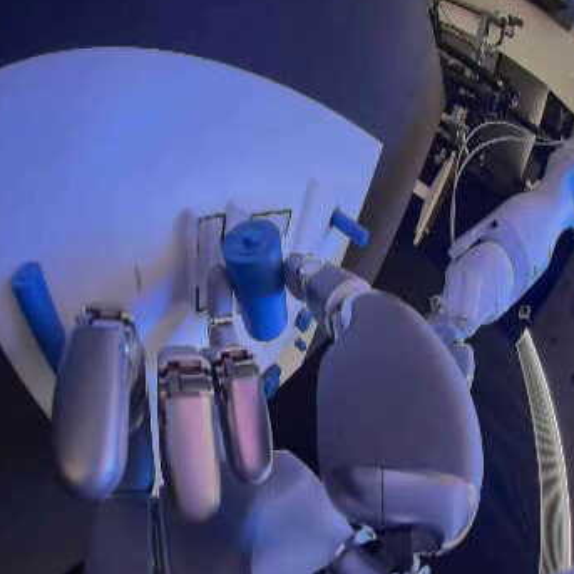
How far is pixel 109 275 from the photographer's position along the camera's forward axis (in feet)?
0.305

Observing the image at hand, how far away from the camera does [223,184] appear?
130 millimetres

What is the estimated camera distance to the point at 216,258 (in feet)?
0.450

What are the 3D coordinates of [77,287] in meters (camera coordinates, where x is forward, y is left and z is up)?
(0.080, 0.101, 0.004)

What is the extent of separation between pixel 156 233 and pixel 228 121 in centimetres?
6.4

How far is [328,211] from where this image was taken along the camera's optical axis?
0.248m

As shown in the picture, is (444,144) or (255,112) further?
(444,144)

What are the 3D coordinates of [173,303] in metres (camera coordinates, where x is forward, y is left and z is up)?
(0.137, 0.075, -0.007)

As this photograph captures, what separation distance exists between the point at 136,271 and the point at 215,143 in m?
0.072

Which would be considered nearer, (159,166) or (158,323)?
(159,166)

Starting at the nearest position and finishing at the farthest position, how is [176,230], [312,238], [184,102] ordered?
1. [184,102]
2. [176,230]
3. [312,238]

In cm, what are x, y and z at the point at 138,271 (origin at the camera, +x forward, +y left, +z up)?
(10.7, 8.2, 0.9)

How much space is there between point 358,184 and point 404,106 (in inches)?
5.85

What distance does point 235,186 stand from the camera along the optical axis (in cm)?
13.8

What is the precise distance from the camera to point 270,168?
15.5cm

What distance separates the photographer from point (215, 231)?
128mm

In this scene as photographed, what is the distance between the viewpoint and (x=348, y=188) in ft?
0.866

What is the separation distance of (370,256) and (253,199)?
0.440m

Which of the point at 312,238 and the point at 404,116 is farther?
the point at 404,116

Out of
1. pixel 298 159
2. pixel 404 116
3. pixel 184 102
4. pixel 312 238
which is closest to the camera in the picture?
pixel 184 102

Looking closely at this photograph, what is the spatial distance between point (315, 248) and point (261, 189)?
11.3 cm

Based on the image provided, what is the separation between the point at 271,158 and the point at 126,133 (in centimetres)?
9.8

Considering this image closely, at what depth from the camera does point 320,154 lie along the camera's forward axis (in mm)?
192
